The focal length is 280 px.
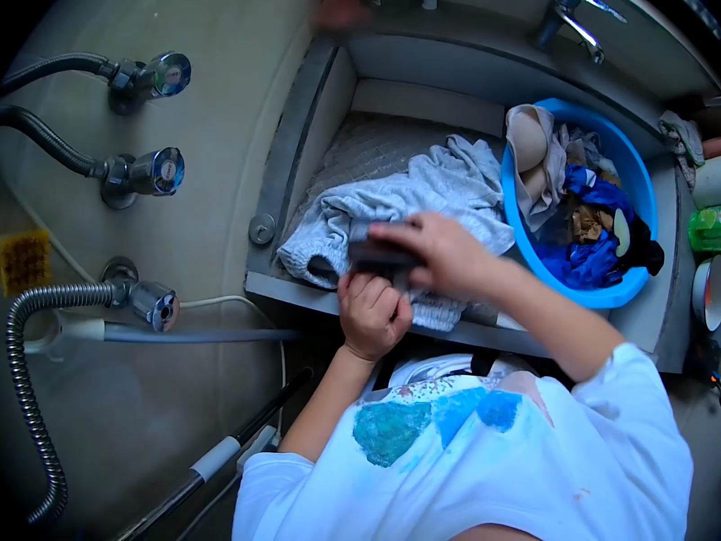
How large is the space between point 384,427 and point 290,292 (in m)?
0.235

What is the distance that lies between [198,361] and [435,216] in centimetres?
36.4

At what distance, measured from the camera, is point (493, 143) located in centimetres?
49.8

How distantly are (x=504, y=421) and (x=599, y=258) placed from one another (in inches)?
15.17

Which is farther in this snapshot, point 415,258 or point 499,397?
point 415,258

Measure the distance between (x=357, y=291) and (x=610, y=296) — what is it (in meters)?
0.452

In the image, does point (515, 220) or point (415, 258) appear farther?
point (515, 220)

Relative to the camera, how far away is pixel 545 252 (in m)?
0.389

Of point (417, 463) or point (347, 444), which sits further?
point (347, 444)

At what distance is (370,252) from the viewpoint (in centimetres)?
32.5

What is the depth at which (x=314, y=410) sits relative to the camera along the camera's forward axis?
32.7cm

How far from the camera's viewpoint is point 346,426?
0.235 m

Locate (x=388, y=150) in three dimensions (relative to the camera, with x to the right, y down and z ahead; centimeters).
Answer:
(5.1, -22.6, 48.5)

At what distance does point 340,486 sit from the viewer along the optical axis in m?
0.170

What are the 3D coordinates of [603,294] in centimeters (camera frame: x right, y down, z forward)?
(42.1, 3.7, 34.5)

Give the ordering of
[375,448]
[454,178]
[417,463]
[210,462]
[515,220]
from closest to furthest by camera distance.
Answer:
[417,463] < [375,448] < [210,462] < [515,220] < [454,178]

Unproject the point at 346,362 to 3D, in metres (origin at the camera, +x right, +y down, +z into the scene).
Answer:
(-0.020, 0.119, 0.349)

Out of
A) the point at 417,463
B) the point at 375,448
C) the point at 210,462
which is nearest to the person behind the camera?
the point at 417,463

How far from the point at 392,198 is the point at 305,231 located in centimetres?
14.2

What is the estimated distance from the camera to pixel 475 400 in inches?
9.60

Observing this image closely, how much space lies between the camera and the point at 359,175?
1.519 feet

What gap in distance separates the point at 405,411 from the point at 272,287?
0.262 meters

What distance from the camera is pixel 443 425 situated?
214 millimetres
